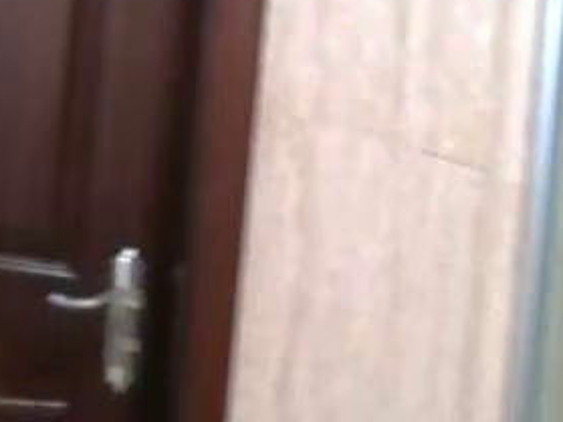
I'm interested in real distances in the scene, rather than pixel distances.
The spot at pixel (91, 51) lies at a distance from the spot at pixel (505, 273) of about 69.2 centimeters.
The spot at pixel (208, 75) lies at a distance from the spot at pixel (307, 168) of about 17.0 centimeters.
The spot at pixel (31, 358) lies at a distance from the spot at pixel (481, 180) of about 70.6 centimeters.
The spot at pixel (481, 180) has a depth from the camera of 105.8 centimeters.
Along the camera's viewing axis, the spot at pixel (307, 168) is 93.1 centimeters out.
Of the spot at pixel (505, 273) and the spot at pixel (31, 358), the more distant from the viewpoint is the spot at pixel (505, 273).
The picture puts the spot at pixel (204, 134) at a depth of 86.0 centimeters.
